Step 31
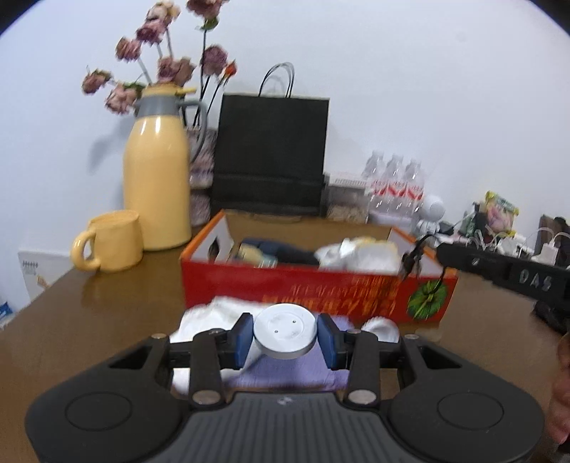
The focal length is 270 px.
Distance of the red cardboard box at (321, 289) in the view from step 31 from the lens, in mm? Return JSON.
{"value_mm": 276}

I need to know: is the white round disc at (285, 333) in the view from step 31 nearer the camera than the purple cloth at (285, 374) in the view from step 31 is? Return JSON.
{"value": true}

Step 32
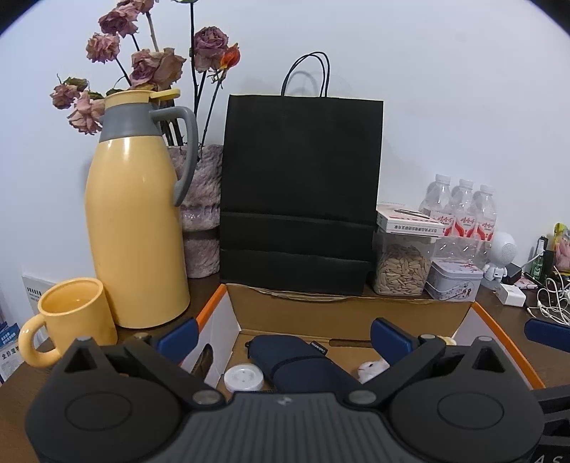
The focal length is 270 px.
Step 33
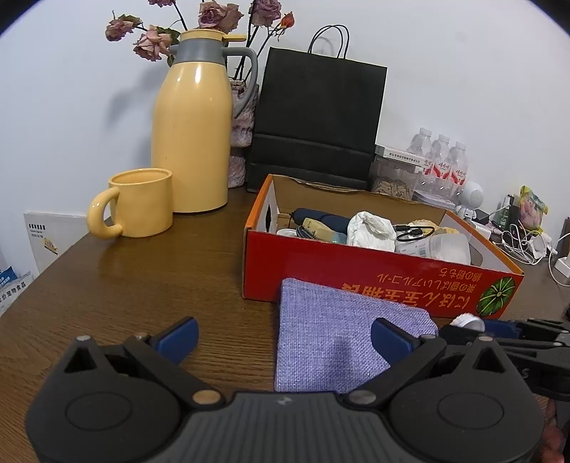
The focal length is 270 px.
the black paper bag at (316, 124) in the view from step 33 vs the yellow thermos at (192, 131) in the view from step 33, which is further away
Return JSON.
{"value": "black paper bag"}

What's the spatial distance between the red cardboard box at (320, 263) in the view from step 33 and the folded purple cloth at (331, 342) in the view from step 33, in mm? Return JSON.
{"value_mm": 67}

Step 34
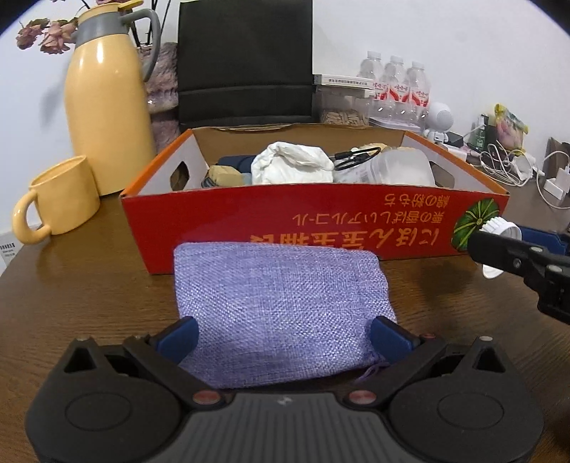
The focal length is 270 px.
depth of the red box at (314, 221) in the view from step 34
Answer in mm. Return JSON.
{"value_mm": 178}

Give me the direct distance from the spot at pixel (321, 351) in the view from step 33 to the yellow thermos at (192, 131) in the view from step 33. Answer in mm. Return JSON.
{"value_mm": 350}

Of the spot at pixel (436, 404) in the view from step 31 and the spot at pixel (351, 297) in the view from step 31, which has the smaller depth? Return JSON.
{"value": "spot at pixel (436, 404) in the view from step 31"}

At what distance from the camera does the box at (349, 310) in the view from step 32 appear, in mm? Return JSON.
{"value_mm": 306}

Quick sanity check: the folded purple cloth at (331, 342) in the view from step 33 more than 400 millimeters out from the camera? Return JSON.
{"value": false}

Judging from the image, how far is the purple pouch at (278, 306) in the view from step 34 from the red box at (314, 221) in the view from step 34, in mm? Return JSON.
{"value_mm": 65}

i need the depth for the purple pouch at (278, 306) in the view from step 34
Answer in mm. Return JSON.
{"value_mm": 147}

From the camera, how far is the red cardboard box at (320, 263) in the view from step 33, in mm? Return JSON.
{"value_mm": 221}

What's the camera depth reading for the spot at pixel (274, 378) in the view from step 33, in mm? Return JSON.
{"value_mm": 175}

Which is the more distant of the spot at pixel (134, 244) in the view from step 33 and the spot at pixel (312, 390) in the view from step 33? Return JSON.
{"value": "spot at pixel (134, 244) in the view from step 33"}

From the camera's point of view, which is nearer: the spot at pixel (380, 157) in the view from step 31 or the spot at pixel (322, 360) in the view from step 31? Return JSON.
{"value": "spot at pixel (322, 360) in the view from step 31"}

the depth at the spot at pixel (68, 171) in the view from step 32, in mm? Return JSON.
{"value_mm": 528}

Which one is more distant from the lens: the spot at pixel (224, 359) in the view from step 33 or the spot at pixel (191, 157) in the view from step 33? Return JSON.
{"value": "spot at pixel (191, 157) in the view from step 33"}

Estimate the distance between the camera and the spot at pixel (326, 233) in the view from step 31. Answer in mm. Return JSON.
{"value_mm": 492}

